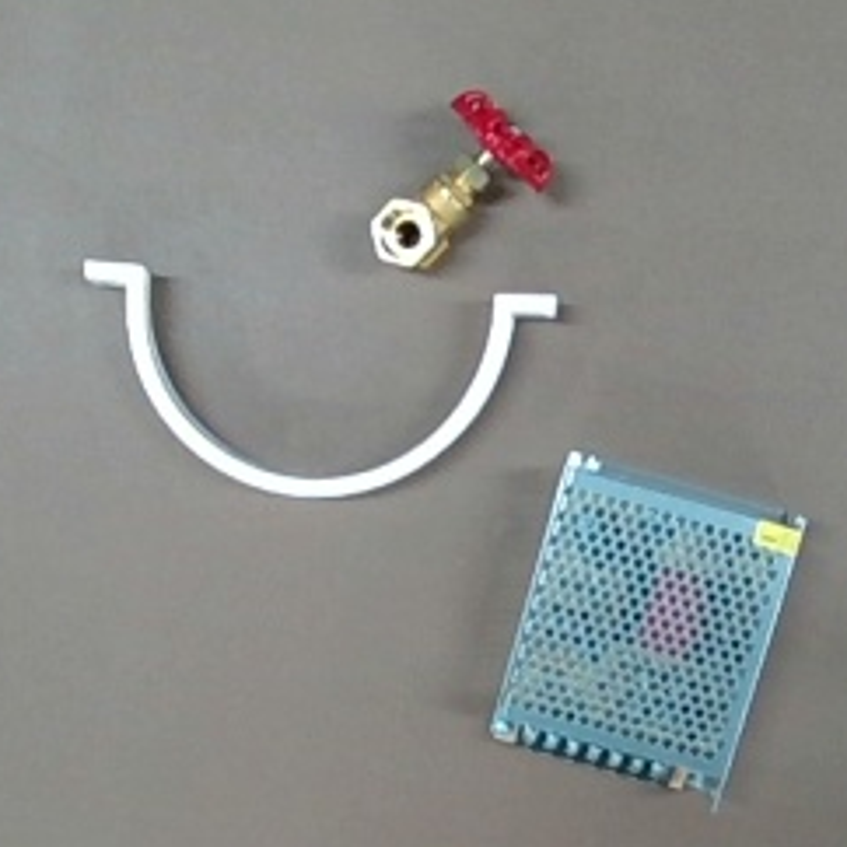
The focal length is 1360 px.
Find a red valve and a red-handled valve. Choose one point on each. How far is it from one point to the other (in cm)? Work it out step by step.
Red valve: at (516, 152), depth ≈ 53.4 cm
Red-handled valve: at (418, 229), depth ≈ 56.1 cm
Difference in the image plane ≈ 4.6 cm
Depth difference = 56.1 - 53.4 = 2.7 cm
Distance = √(difference in the image plane² + depth difference²) = √(4.6² + 2.7²) = 5.3 cm
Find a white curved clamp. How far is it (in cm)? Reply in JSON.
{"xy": [120, 274], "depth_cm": 56.5}
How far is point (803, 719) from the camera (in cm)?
60.2
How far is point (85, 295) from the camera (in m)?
0.589
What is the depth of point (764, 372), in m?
0.583
